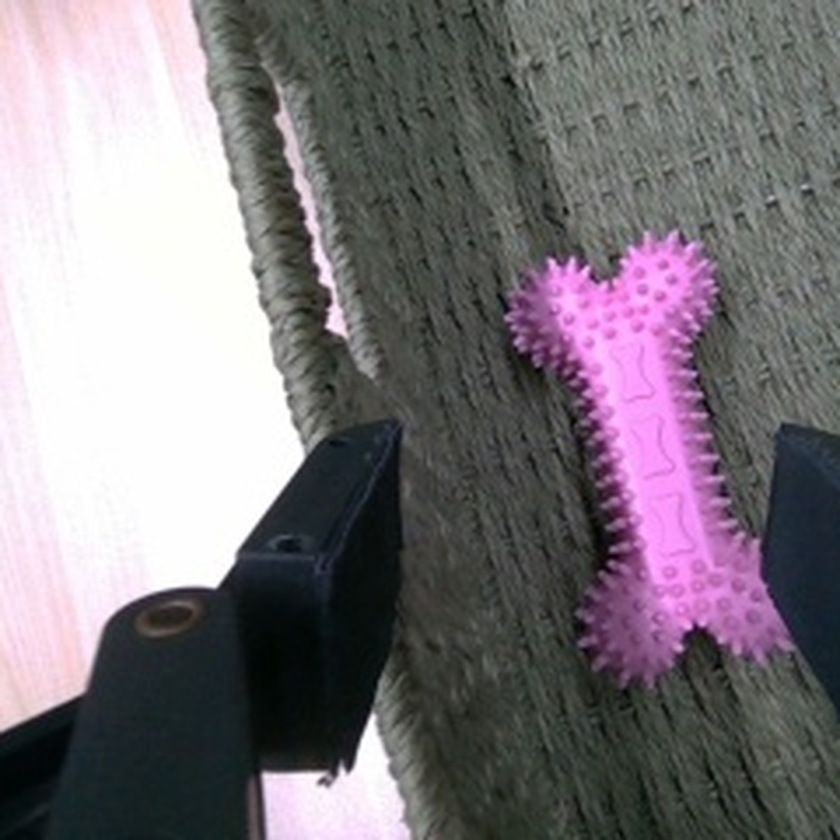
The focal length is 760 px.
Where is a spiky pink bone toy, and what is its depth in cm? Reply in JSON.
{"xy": [610, 330], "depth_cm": 20.4}
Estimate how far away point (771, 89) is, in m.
0.24
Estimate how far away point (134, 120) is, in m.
0.28
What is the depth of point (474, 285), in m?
0.24
